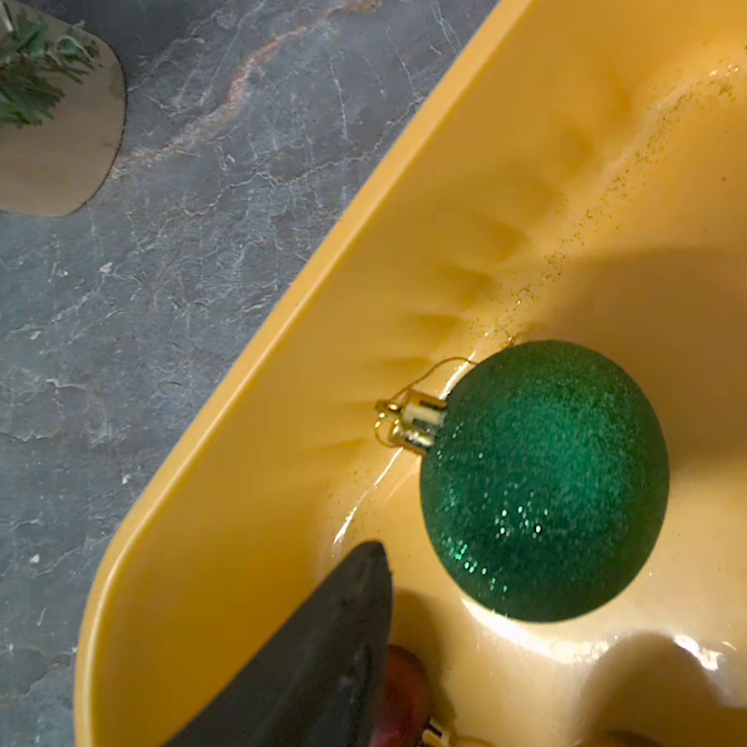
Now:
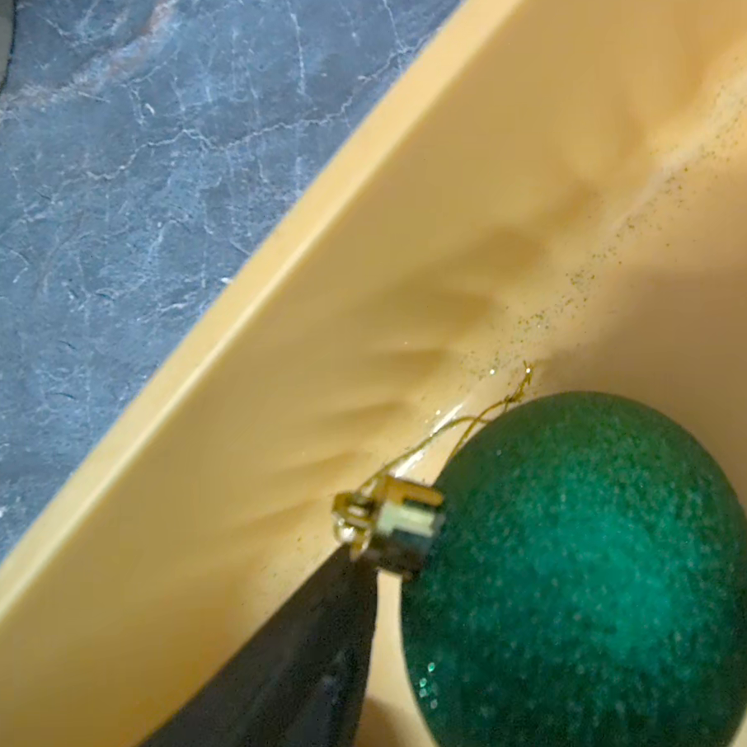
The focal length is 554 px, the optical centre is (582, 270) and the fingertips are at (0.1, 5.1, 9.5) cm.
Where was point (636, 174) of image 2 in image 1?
[589, 177]
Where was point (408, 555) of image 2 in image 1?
[424, 436]
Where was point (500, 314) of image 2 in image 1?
[497, 289]
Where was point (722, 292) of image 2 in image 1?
[657, 259]
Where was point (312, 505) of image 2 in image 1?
[364, 443]
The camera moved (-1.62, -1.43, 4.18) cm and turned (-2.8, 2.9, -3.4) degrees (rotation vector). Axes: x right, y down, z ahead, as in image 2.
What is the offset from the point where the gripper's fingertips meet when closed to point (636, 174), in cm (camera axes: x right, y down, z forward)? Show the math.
Same point in image 1: (589, 177)
Lens distortion: small
With the camera's turn undone = (589, 177) rotated by (2.8, -2.9, 3.4) degrees = (567, 149)
Shift in x = 567 − 636 = -69 px
Pixels from centre = 567 − 582 = -15 px
Depth = (focal length × move right − pixels from centre × move ahead) ÷ shift = (554 × (-1.62) − (-15) × 4.18) ÷ (-69) = (-897.48 − (-62.7)) ÷ (-69) = -834.78 ÷ (-69) = 12.1 cm
Right of the camera = (x − centre x) × depth ÷ focal length = (636 − 582) × 12.1 ÷ 554 = 1.2 cm
Down from the camera = (y − centre y) × depth ÷ focal length = (174 − 270) × 12.1 ÷ 554 = -2.1 cm
From the fingertips = (right, down, depth) − fingertips = (1.2, -2.1, 12.1) − (0.1, 5.1, 9.5) = (1.1, -7.2, 2.6) cm
Between the fingers? no
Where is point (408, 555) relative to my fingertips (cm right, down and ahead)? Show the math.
Same point in image 1: (424, 436)
Lens distortion: small
With the camera's turn undone = (424, 436) rotated by (2.8, -2.9, 3.4) degrees = (387, 399)
Shift in y = 399 − 555 = -156 px
Pixels from centre = 399 − 270 = 129 px
Depth = (focal length × move down − pixels from centre × move ahead) ÷ shift = (554 × (-1.43) − 129 × 4.18) ÷ (-156) = (-792.22 − 539.22) ÷ (-156) = -1331.44 ÷ (-156) = 8.5 cm
Right of the camera ≈ -2.7 cm
Down from the camera ≈ 4.1 cm
From the fingertips = (right, down, depth) − fingertips = (-2.7, 4.1, 8.5) − (0.1, 5.1, 9.5) = (-2.8, -1.0, -1.0) cm
Between the fingers? maybe
